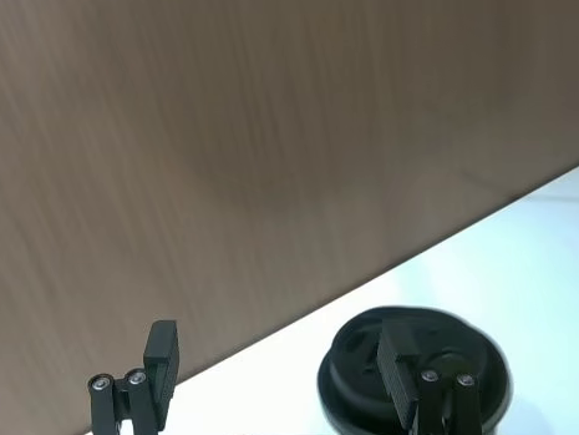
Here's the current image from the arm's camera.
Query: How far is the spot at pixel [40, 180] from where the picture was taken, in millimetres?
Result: 326 millimetres from the camera.
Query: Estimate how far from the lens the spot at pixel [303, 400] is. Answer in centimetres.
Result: 37.2 centimetres, roughly.
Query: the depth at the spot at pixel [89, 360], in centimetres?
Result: Approximately 37.3 centimetres.
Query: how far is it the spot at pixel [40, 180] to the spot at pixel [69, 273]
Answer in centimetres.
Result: The distance is about 7.2 centimetres.
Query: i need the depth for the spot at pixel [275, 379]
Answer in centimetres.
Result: Around 39.9 centimetres.
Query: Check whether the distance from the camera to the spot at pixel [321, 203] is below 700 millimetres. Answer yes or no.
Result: yes
